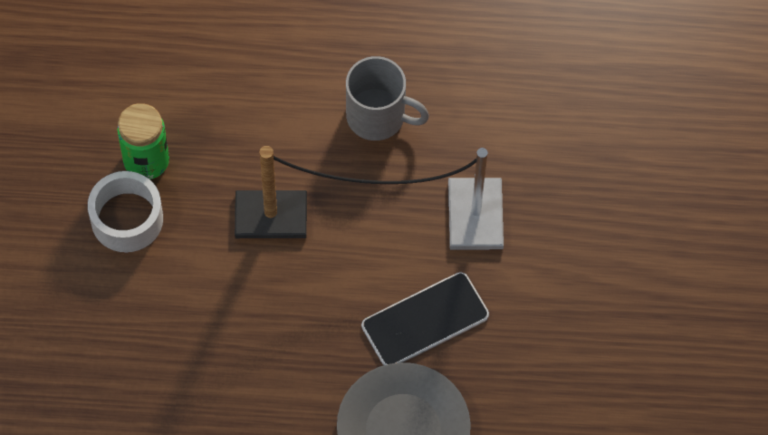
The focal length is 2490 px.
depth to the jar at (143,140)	320 centimetres
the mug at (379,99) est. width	9 centimetres
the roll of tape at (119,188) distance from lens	328 centimetres
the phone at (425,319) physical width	7 centimetres
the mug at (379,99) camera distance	335 centimetres
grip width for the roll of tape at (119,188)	9 centimetres
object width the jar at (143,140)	6 centimetres
